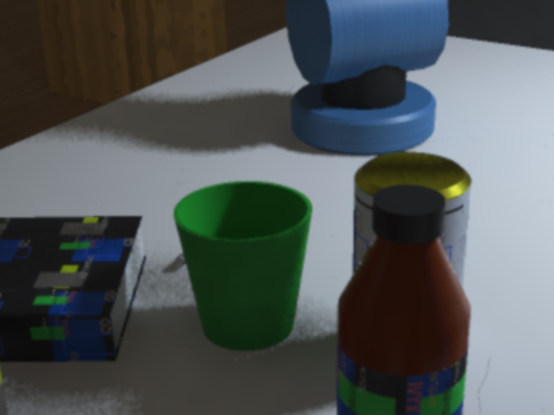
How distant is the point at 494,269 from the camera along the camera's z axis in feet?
2.204

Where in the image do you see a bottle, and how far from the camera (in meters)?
(400, 378), 0.390 meters

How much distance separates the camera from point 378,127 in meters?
0.855

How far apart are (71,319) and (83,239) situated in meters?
0.100

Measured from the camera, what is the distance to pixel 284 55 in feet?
3.830

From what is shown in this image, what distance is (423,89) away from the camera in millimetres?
927

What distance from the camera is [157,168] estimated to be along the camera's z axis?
85.4 centimetres

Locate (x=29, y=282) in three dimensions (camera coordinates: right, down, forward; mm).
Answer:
(-159, 49, 600)

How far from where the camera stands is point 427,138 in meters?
0.893

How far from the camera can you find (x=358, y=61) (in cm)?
84.2

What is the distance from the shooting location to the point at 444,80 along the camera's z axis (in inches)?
41.84

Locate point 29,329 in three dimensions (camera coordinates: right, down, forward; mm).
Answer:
(-152, 75, 570)
